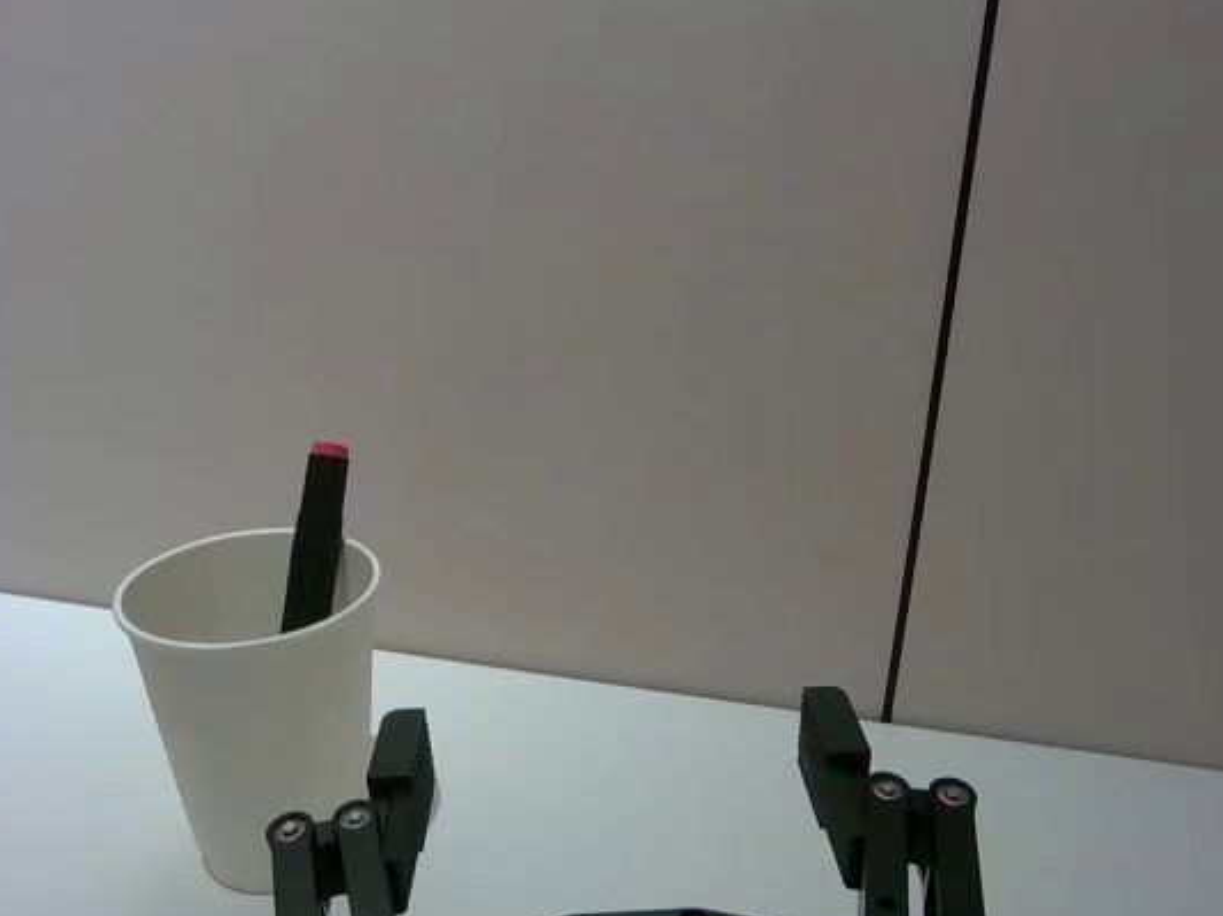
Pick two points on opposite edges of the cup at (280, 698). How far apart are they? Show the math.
Physical size: about 7.5 cm
Endpoints: (161, 742), (370, 667)
Size in pixels = sqrt((370 - 161)^2 + (742 - 667)^2) = 222 px
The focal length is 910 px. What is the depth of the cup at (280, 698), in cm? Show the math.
Depth = focal length * physical size / size in pixels = 910 * 7.5 / 222 = 30.7 cm
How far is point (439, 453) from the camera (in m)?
0.448
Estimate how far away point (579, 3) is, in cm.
35.8
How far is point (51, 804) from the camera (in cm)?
37.1
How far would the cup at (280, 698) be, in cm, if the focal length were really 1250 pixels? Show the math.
Depth = focal length * physical size / size in pixels = 1250 * 7.5 / 222 = 42.2 cm
